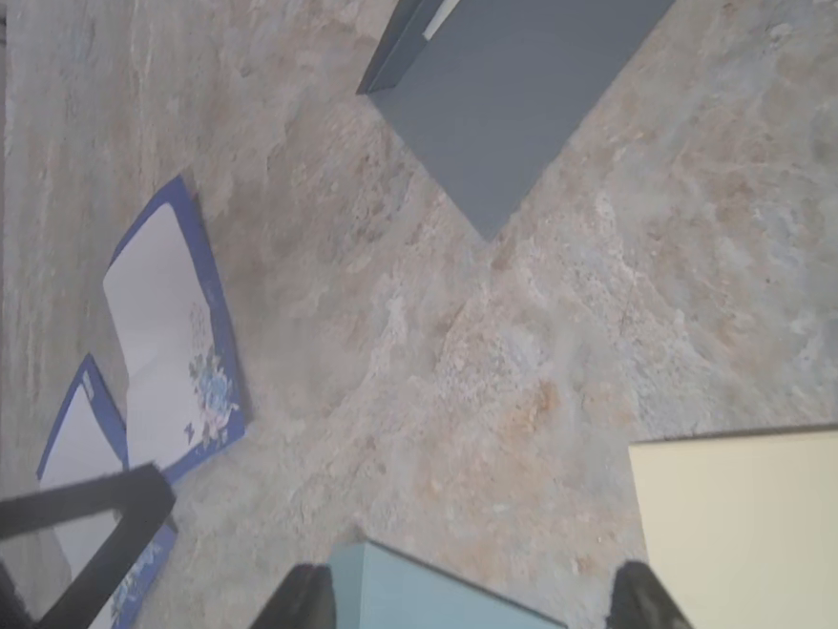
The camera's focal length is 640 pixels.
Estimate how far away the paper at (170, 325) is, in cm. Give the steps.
Real span ≈ 17.5 cm
Edge pixels: (152, 200), (191, 467)
Span in pixels = √((191 - 152)² + (467 - 200)²) = 270 px
Depth = focal length × real span / span in pixels = 640 × 17.5 / 270 = 41.5 cm
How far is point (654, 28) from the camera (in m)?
0.259
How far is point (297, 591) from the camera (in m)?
0.083
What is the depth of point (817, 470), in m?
0.215
